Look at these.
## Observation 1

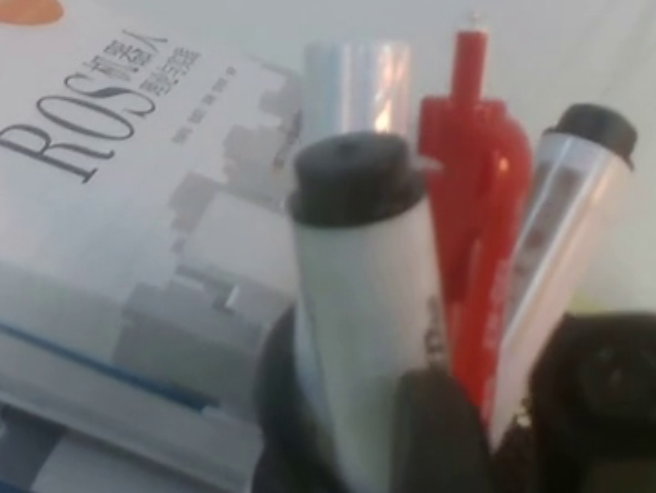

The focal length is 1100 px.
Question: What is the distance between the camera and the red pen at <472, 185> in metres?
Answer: 0.148 m

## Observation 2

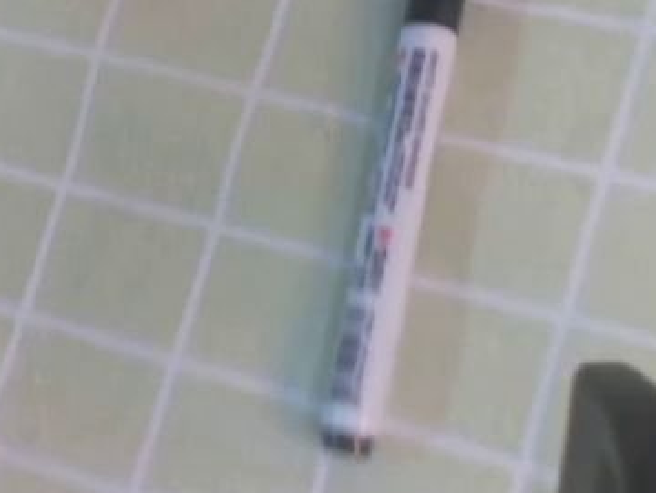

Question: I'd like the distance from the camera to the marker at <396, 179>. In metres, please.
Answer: 0.297 m

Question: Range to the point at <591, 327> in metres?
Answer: 0.291 m

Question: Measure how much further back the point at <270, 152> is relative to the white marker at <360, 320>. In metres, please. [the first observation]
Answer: 0.198 m

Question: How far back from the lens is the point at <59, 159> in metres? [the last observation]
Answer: 0.321 m

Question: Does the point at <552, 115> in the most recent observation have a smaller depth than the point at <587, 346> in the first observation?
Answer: no

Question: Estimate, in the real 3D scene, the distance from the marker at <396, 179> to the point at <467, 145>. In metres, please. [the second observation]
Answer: 0.022 m

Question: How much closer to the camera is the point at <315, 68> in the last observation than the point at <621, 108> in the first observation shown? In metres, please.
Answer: 0.134 m

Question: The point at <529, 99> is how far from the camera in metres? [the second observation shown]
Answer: 0.302 m

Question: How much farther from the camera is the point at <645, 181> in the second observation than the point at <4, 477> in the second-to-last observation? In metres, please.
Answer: 0.059 m

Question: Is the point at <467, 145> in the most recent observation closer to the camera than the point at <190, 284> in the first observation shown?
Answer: no

